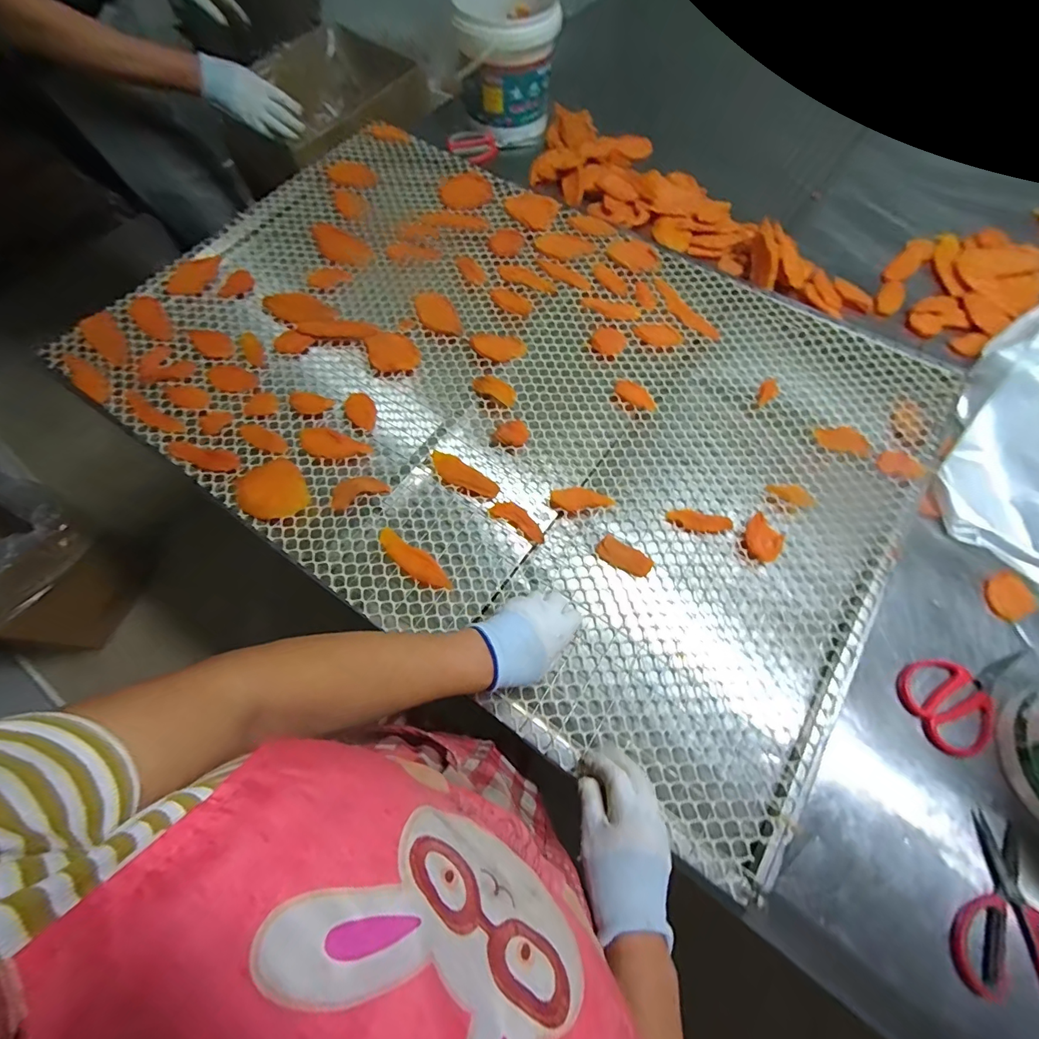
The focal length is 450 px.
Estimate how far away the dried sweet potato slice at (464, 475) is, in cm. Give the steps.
Endpoints: (430, 456), (494, 498)
Physical span: about 10.6 cm
Apparent span = sqrt((494 - 430)^2 + (498 - 456)^2) = 77 px
Distance = focal length * physical span / apparent span = 450 * 10.6 / 77 = 61.9 cm
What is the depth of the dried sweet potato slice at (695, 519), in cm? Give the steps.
Endpoints: (665, 514), (732, 528)
Physical span: about 9.0 cm
Apparent span = sqrt((732 - 665)^2 + (528 - 514)^2) = 68 px
Distance = focal length * physical span / apparent span = 450 * 9.0 / 68 = 59.6 cm
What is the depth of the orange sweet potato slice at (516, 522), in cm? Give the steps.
Endpoints: (491, 506), (543, 541)
Physical span: about 8.5 cm
Apparent span = sqrt((543 - 491)^2 + (541 - 506)^2) = 63 px
Distance = focal length * physical span / apparent span = 450 * 8.5 / 63 = 60.7 cm
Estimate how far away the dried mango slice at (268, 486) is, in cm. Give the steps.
Endpoints: (235, 491), (308, 491)
Physical span: about 10.1 cm
Apparent span = 308 - 235 = 73 px
Distance = focal length * physical span / apparent span = 450 * 10.1 / 73 = 62.3 cm
